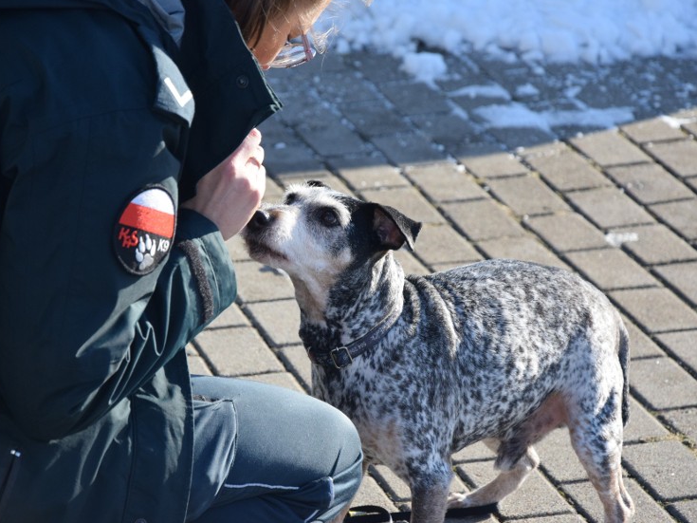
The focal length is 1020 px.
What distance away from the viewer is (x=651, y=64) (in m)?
7.51

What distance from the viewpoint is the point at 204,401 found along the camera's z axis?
2702 millimetres

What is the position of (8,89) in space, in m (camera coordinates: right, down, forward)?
(-0.65, -0.33, 1.95)

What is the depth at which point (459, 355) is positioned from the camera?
138 inches

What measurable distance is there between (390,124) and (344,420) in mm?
3817

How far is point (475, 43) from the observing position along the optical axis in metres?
7.52

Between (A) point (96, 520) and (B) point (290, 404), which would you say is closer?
(A) point (96, 520)

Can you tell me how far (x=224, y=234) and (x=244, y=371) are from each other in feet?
6.76

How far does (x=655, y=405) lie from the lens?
14.6ft

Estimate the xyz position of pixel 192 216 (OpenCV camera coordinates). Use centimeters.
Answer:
(-35, -10, 232)

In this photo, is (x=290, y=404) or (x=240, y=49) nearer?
(x=240, y=49)

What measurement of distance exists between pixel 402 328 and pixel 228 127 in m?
1.37

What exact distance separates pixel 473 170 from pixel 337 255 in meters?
2.90

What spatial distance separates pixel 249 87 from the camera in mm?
2212

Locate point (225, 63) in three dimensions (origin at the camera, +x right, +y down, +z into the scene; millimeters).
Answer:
(-268, -430, 2218)

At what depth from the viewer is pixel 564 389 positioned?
12.1 feet

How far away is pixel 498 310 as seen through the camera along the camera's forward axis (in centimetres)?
360

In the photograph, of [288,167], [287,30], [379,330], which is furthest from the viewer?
[288,167]

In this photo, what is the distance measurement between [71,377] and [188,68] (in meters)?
0.72

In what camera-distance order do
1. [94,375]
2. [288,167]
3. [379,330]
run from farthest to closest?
[288,167] > [379,330] > [94,375]

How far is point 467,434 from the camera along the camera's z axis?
3523 mm

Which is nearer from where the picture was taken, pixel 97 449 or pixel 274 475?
pixel 97 449

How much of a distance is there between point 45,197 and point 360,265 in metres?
1.58
